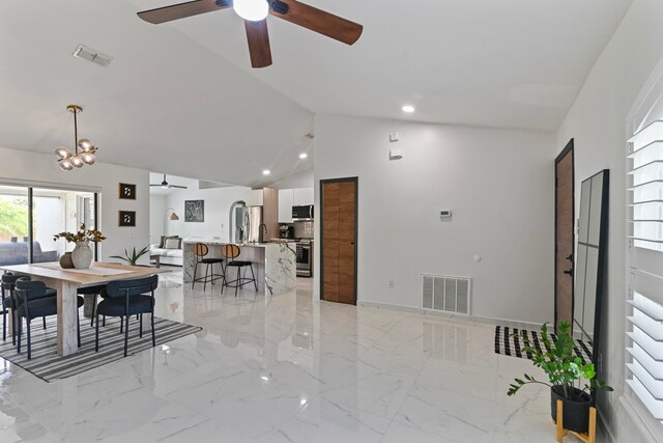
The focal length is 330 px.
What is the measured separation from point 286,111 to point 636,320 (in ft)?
17.8

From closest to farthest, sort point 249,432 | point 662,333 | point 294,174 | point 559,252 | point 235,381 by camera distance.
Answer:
point 662,333 → point 249,432 → point 235,381 → point 559,252 → point 294,174

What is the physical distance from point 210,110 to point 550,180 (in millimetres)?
5005

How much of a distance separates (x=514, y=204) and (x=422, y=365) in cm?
249

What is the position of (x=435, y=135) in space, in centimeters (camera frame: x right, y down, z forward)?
(153, -126, 484)

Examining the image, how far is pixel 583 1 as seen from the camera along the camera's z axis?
177 cm

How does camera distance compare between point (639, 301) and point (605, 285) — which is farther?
point (605, 285)

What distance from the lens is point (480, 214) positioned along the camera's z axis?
4.55 meters

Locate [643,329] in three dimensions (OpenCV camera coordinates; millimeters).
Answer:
(1444, 498, 1527)

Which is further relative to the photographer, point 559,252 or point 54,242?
point 54,242

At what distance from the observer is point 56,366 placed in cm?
309

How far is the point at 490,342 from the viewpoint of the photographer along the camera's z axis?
12.6 ft

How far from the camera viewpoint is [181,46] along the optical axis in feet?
12.2

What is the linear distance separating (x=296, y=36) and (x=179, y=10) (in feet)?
3.99

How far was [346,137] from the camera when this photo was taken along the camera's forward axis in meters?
5.64

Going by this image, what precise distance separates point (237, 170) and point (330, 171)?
11.9 ft

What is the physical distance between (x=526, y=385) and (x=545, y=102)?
2607mm

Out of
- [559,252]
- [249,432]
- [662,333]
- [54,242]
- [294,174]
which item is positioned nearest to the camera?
[662,333]

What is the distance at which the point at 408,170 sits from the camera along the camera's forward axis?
5.07 meters

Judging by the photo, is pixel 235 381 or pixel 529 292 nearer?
pixel 235 381

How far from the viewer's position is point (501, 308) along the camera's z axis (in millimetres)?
4422

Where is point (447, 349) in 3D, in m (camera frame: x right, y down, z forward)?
(1.27, 1.40, 3.64)

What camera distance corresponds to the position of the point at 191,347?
3.61 metres
